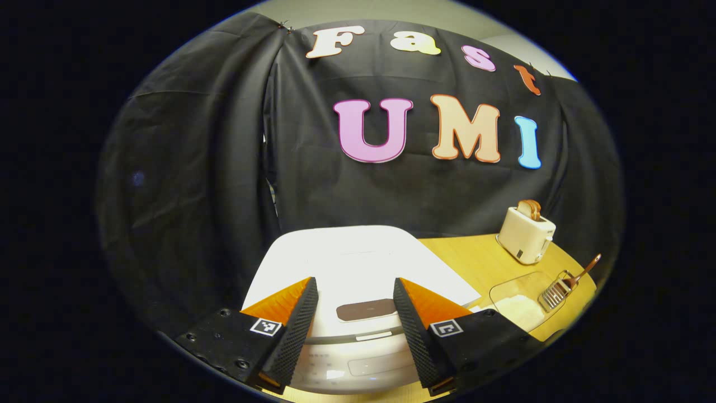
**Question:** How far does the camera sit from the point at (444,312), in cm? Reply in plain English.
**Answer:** The point at (444,312) sits 8.2 centimetres from the camera.

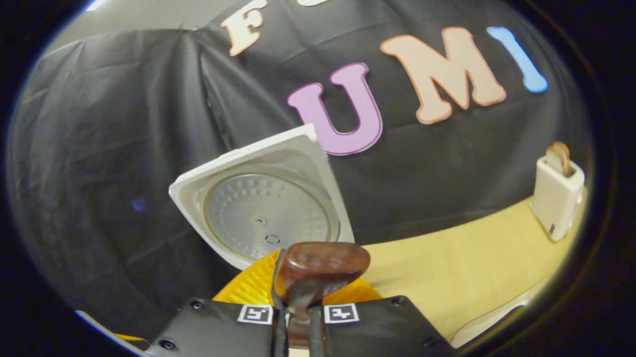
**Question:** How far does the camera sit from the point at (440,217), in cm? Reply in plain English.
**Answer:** The point at (440,217) sits 54.8 centimetres from the camera.

